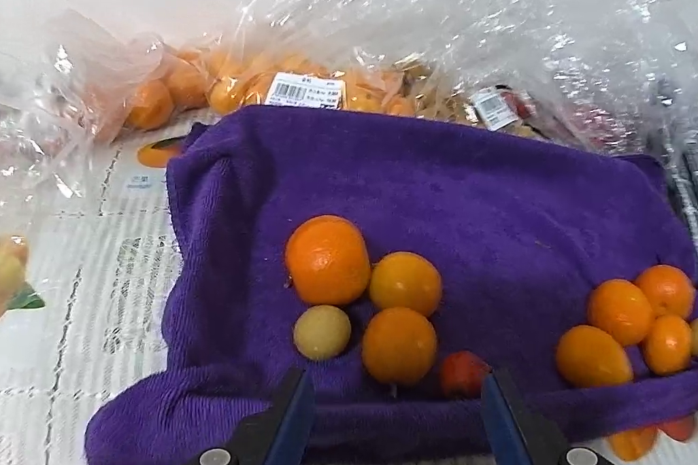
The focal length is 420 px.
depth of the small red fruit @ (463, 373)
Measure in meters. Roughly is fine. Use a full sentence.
Along the camera's viewing axis, the small red fruit @ (463, 373) is 0.17 m out.

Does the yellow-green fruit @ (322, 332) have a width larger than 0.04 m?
no

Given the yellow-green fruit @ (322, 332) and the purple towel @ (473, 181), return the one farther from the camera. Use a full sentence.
As for the yellow-green fruit @ (322, 332) and the purple towel @ (473, 181), the farther away is the purple towel.

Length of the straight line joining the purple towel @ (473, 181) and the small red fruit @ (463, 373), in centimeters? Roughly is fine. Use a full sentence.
The real-world distance between the purple towel @ (473, 181) and the small red fruit @ (463, 373) is approximately 17 cm.

